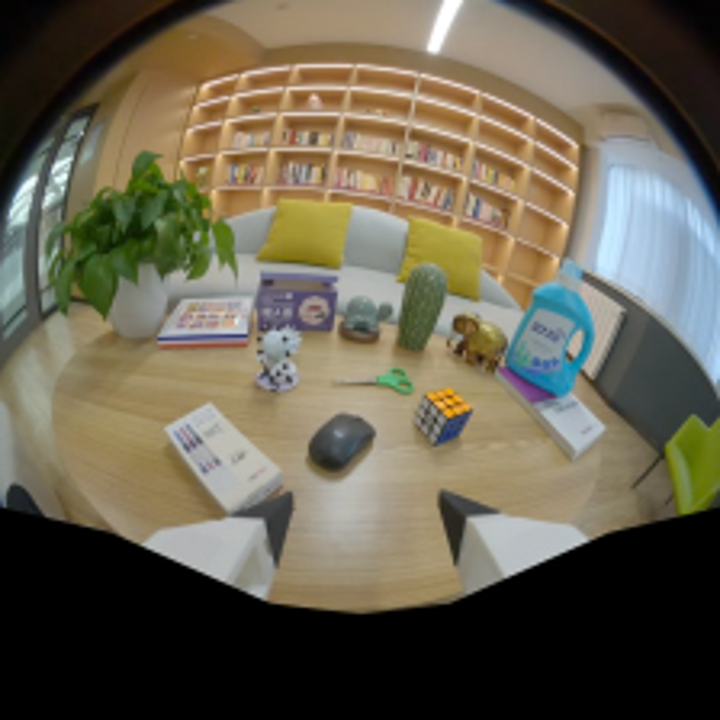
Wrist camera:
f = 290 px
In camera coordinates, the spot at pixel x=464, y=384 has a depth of 51 centimeters.
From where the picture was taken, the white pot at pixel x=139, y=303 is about 40 centimeters away.
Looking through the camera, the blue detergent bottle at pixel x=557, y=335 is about 45 centimeters away.
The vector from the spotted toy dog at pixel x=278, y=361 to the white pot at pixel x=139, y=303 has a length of 32 centimeters.
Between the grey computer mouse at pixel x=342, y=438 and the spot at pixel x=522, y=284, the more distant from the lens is the spot at pixel x=522, y=284.
